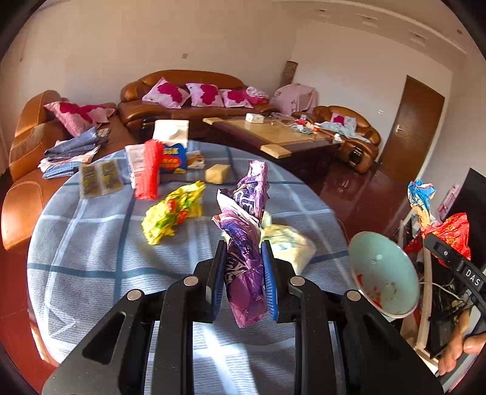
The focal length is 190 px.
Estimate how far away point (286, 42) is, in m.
3.08
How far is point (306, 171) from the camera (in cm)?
150.1
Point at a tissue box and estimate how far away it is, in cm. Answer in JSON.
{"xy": [255, 118], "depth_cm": 153.8}
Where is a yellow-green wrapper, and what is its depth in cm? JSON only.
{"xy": [181, 203], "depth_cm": 26.7}
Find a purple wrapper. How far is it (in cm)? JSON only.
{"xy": [242, 206], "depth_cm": 12.5}
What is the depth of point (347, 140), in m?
2.36
